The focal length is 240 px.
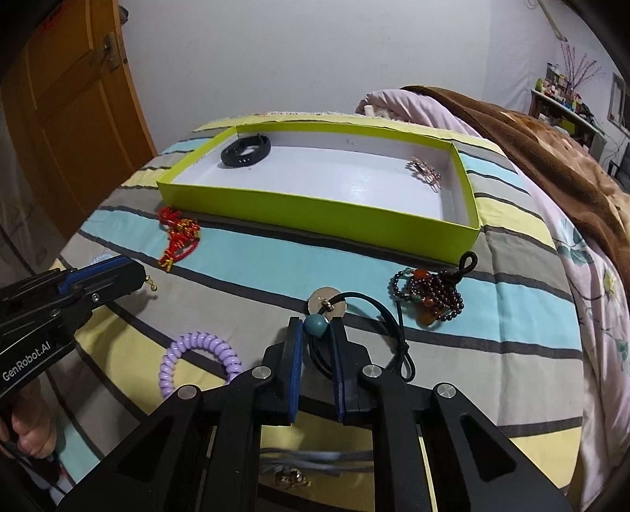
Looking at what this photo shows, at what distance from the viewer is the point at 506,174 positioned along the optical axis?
0.221 m

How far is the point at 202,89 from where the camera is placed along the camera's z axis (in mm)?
883

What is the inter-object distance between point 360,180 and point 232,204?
0.118m

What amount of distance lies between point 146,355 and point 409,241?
0.186 meters

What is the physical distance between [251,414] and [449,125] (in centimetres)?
56.1

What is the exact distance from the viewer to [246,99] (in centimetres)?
99.0

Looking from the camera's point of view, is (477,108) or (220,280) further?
(477,108)

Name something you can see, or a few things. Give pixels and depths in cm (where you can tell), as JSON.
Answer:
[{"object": "green tray", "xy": [315, 205], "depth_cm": 15.1}, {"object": "black cord necklace", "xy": [354, 315]}, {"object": "purple coil", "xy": [198, 360], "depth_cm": 12.0}, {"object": "dark bead bracelet", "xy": [431, 294]}]

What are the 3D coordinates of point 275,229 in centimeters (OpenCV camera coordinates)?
(-2.8, -2.6, 18.1)

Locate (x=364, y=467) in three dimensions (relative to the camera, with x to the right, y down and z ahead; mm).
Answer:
(24, 93, 80)

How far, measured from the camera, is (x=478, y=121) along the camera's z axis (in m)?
0.395

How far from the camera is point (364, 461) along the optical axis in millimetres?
82

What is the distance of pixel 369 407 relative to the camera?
0.066 m

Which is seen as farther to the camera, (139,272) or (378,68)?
(378,68)

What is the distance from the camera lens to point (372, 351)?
119 mm

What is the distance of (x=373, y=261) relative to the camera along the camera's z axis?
0.510 feet

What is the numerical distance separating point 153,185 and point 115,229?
85 mm

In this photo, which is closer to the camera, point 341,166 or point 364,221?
point 364,221
